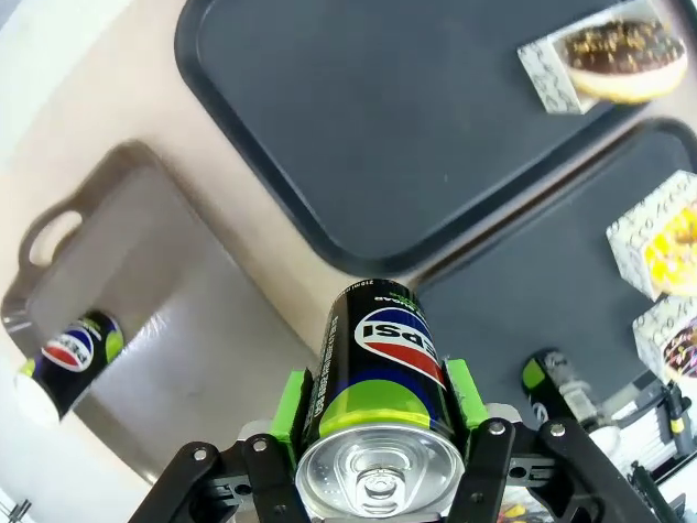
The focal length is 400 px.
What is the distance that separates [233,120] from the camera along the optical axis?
26.5 centimetres

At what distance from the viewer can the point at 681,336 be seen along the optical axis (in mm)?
274

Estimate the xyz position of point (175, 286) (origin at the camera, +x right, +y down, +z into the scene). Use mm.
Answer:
(-145, 20, 312)

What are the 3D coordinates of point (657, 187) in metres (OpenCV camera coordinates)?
(0.275, -0.070, 0.275)

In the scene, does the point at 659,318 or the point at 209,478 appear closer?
the point at 209,478

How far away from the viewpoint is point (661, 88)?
16.6 centimetres

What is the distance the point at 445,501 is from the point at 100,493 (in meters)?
0.586

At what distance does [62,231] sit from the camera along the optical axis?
29.5 centimetres

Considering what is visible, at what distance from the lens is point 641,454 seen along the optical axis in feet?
1.991

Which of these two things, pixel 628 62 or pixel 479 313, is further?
pixel 479 313

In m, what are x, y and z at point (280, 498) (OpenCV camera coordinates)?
(-0.016, 0.053, 0.078)

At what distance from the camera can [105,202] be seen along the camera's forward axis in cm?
28.6

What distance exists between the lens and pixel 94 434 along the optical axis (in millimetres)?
351

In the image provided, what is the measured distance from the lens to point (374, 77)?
0.256 m

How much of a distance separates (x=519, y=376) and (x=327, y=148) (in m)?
0.265

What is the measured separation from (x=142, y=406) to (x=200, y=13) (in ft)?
1.213

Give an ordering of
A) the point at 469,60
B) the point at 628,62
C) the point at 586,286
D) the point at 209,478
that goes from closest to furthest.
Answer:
the point at 209,478 → the point at 628,62 → the point at 469,60 → the point at 586,286

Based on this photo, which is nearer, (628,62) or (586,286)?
(628,62)

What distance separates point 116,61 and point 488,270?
341mm

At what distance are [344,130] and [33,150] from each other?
280 mm

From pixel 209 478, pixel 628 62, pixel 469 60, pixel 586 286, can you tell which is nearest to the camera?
pixel 209 478

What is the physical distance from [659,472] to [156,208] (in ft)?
3.497

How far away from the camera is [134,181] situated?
0.281 metres
